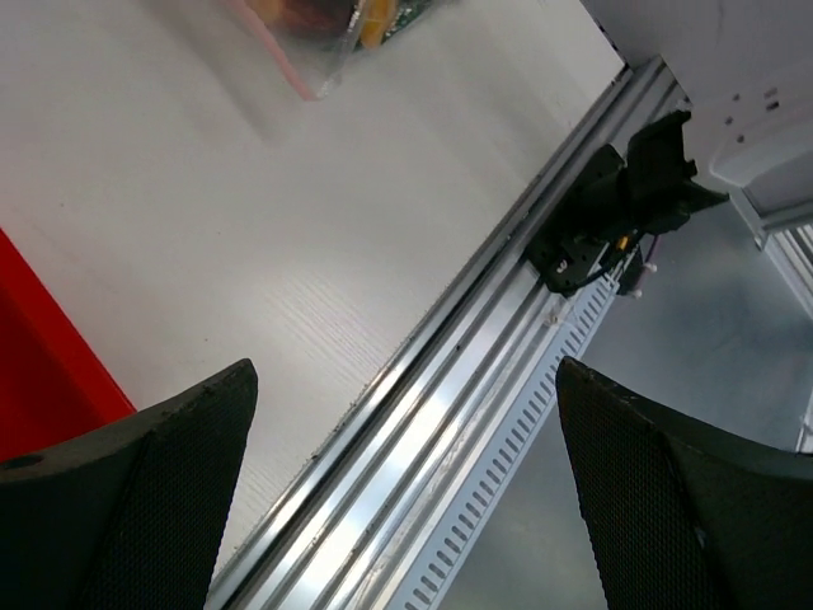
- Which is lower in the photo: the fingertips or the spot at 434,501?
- The spot at 434,501 is lower in the photo.
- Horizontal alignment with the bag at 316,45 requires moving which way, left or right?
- Left for the bag at 316,45.
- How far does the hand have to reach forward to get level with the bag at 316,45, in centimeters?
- Looks like 33.7 centimeters.
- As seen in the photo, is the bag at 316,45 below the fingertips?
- No.
